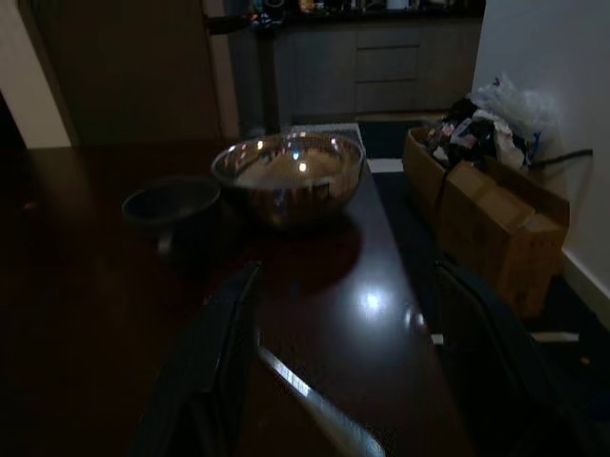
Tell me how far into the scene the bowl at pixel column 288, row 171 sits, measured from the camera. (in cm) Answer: 46.8 centimeters
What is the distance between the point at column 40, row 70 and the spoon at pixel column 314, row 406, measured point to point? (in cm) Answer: 112.4 centimeters
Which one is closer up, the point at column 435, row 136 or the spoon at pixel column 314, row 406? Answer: The spoon at pixel column 314, row 406
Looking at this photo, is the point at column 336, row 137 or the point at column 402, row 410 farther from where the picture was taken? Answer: The point at column 336, row 137
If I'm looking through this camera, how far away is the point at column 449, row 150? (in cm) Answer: 137.9 centimeters
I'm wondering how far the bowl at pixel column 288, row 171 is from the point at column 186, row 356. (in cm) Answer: 40.6 centimeters
